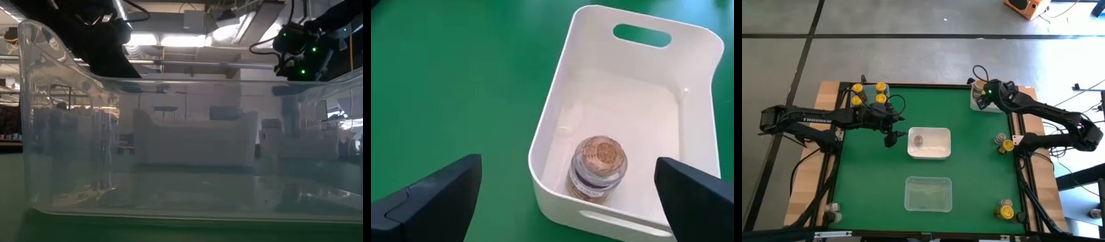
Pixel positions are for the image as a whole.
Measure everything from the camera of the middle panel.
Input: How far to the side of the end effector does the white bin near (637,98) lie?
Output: right 9.4 cm
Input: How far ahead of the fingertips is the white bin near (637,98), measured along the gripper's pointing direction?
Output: approx. 20.8 cm
